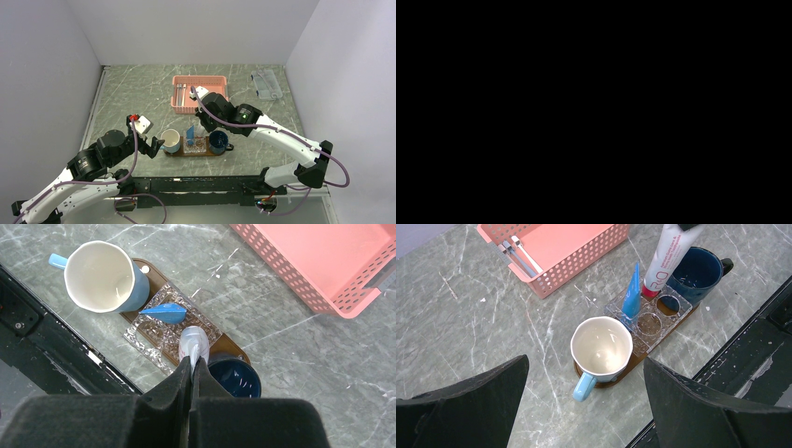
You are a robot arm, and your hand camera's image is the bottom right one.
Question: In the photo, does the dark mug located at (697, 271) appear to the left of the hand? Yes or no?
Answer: no

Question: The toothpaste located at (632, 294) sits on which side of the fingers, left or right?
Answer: right

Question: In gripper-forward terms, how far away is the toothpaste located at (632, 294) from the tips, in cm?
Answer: 14.2 centimeters or so.

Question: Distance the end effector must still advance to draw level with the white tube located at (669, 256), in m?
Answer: That'd be 0.151 meters.

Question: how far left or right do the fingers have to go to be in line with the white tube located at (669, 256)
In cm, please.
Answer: Approximately 9.7 centimeters right.

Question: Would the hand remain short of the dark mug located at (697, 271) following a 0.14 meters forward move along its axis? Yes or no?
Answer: yes

